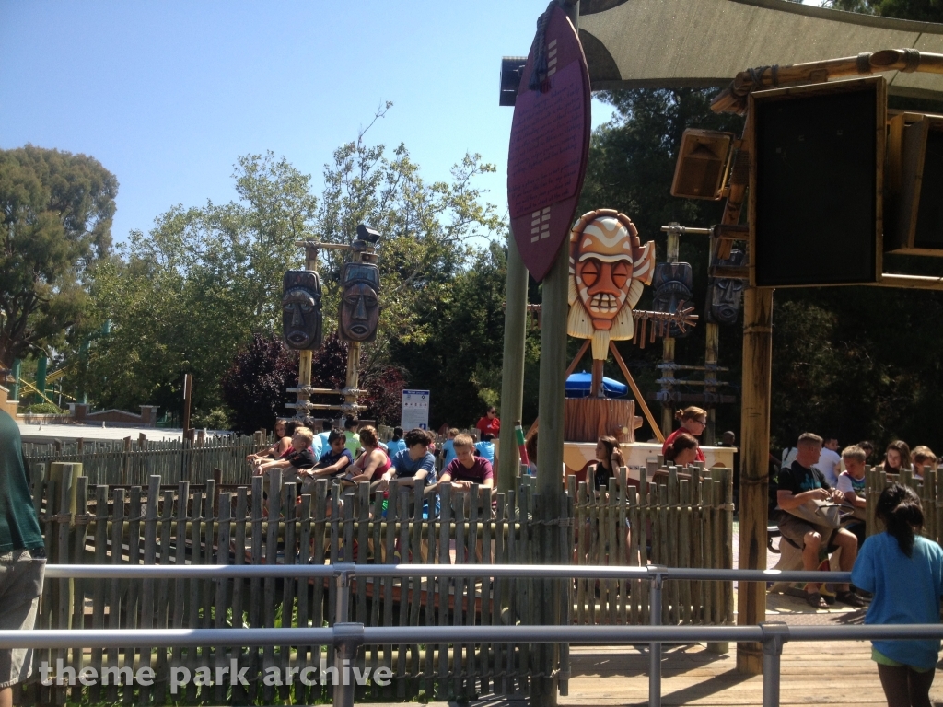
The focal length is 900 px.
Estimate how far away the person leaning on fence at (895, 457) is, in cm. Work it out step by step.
Edge pixels: (896, 439), (896, 474)
Actual size ~ 34.6 cm
Size in pixels = 474 - 439 = 35 px
Distance = focal length * actual size / size in pixels = 900 * 34.6 / 35 = 889.7 cm
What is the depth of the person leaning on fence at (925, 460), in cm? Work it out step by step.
Edge pixels: (922, 445), (922, 479)
Actual size ~ 32.4 cm
Size in pixels = 479 - 445 = 34 px
Distance = focal length * actual size / size in pixels = 900 * 32.4 / 34 = 857.6 cm
